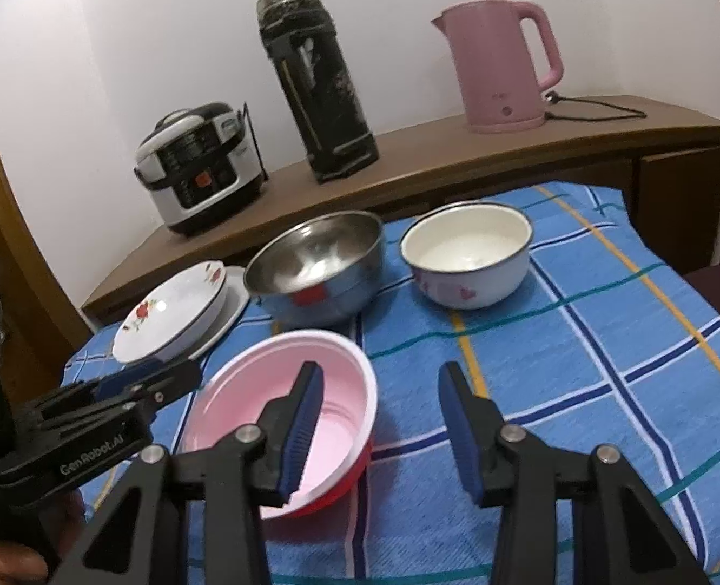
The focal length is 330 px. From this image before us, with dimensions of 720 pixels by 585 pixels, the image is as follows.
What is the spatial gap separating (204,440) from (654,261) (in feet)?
1.202

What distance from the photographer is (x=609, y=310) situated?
188 mm

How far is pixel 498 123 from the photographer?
1.467 ft

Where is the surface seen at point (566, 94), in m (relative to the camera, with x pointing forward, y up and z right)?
(0.635, 0.525, 0.539)

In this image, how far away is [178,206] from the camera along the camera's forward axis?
0.486 meters

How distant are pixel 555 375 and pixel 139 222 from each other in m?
0.974

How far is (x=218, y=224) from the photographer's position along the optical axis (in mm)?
525

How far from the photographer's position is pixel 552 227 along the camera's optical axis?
28.7 centimetres

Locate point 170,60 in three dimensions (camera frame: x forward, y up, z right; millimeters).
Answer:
(596, 593, -504)

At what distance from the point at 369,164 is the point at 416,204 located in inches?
5.13

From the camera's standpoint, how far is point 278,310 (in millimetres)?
246

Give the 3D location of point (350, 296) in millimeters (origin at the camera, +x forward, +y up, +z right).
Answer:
(247, -3, -7)

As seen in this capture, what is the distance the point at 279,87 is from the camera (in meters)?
0.665

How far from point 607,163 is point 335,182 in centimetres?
42.5

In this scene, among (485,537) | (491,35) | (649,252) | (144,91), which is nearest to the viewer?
(485,537)

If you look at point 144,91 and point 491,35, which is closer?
point 491,35

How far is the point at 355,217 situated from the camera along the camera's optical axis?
31.0 cm

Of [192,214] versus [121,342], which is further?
[192,214]

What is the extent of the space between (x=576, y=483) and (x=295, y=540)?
14.8 cm

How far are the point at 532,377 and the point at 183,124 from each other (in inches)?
22.14

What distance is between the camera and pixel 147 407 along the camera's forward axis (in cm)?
12.6

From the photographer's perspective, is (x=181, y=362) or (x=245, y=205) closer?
(x=181, y=362)

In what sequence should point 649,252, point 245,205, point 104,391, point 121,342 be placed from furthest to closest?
point 245,205, point 121,342, point 649,252, point 104,391
